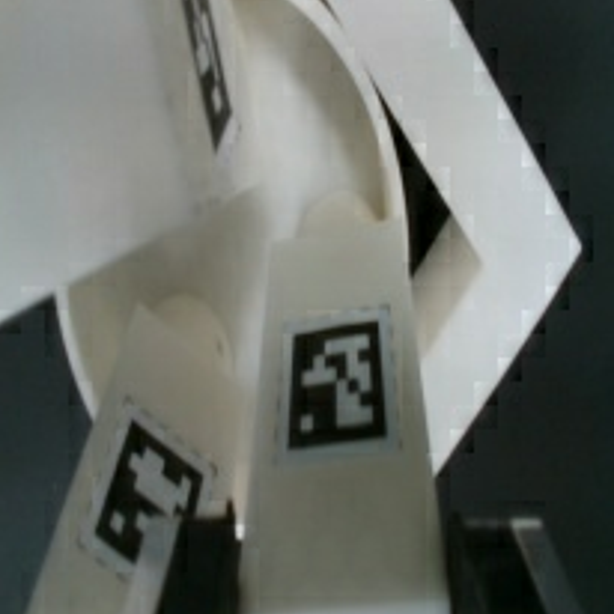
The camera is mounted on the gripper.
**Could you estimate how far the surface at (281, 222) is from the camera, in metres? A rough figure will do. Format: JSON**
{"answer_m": 0.16}

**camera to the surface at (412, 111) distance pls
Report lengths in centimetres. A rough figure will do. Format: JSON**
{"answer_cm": 12}

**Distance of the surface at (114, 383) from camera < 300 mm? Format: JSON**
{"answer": true}

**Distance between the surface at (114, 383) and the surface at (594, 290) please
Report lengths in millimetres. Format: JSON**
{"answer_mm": 161}

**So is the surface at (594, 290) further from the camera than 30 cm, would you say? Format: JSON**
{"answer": false}

